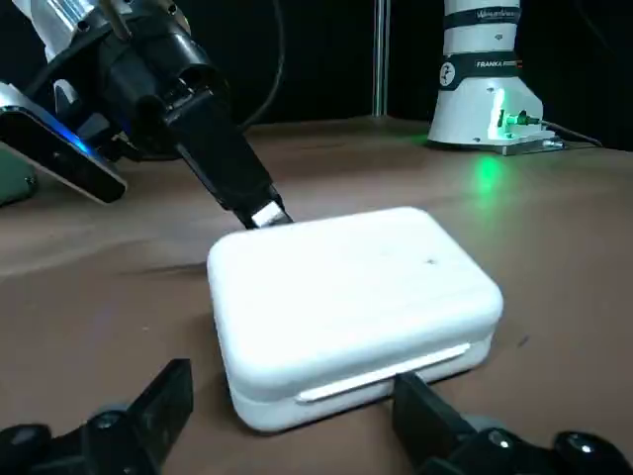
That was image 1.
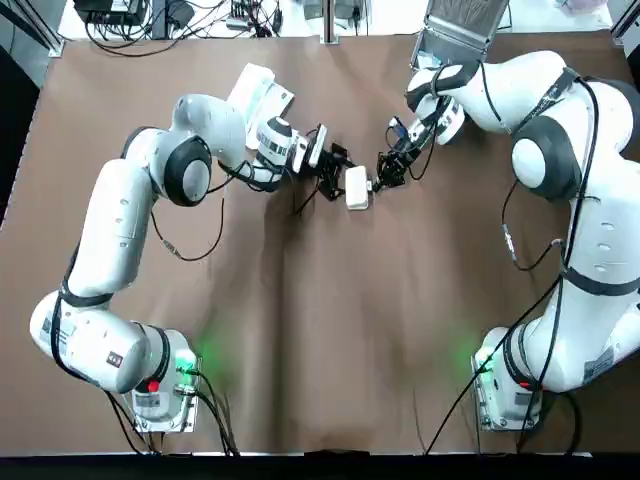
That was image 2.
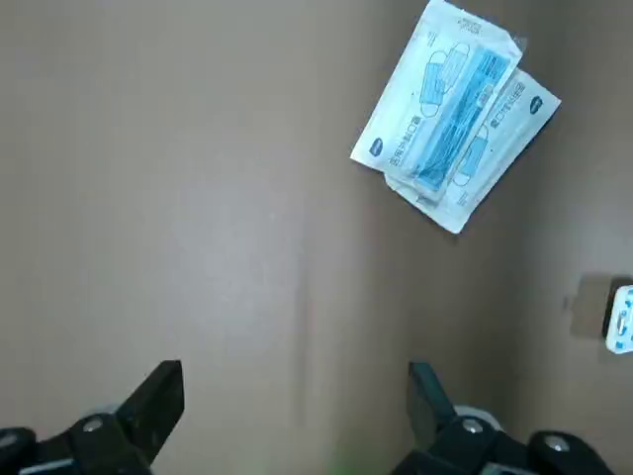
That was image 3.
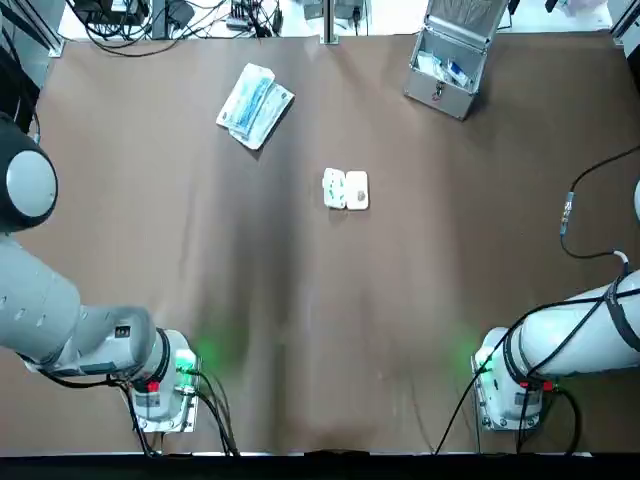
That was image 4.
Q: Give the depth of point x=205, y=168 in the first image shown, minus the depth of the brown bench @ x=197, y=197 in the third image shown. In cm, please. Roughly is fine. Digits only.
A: -39
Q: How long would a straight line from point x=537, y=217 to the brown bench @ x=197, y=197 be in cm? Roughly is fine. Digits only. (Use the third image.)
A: 53
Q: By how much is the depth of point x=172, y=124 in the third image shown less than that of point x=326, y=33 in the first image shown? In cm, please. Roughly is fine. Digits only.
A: 61
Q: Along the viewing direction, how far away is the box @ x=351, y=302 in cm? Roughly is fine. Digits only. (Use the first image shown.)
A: 14
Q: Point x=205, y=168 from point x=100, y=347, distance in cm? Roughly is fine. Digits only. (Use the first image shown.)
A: 10
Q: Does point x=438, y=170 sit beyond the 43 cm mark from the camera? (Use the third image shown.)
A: Yes.
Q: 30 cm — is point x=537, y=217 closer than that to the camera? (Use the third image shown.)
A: No.
